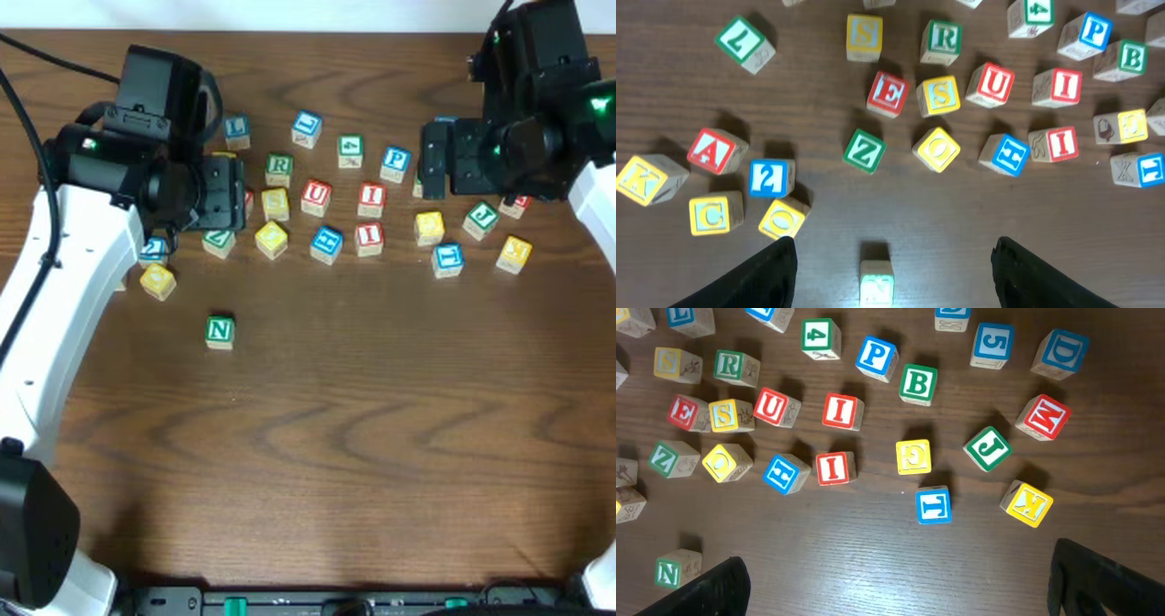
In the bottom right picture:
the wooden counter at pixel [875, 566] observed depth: 31 cm.
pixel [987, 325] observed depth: 26 cm.
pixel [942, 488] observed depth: 27 cm.
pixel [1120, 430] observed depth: 27 cm.
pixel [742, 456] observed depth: 32 cm.
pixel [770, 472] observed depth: 29 cm.
